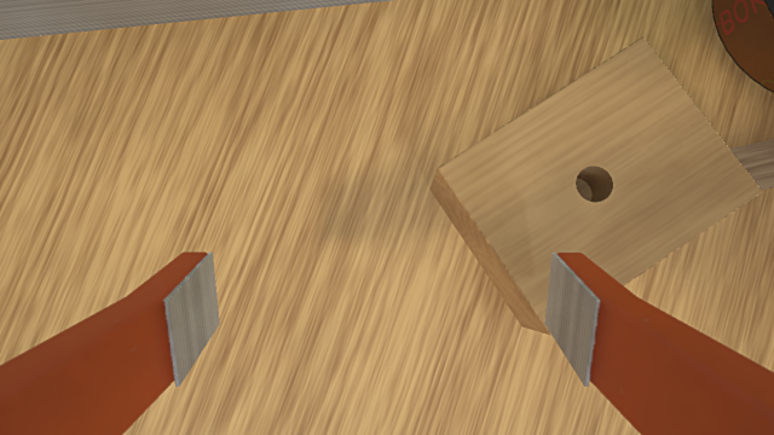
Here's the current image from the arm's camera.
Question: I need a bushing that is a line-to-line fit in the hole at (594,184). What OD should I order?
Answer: 1.2 centimeters

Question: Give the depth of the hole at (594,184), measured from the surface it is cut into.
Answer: 1.8 centimeters

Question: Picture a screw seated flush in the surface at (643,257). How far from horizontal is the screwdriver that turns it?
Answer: 90°

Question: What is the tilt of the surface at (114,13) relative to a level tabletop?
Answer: 90°

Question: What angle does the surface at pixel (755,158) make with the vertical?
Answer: 90°

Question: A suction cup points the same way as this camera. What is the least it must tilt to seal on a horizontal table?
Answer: 8°

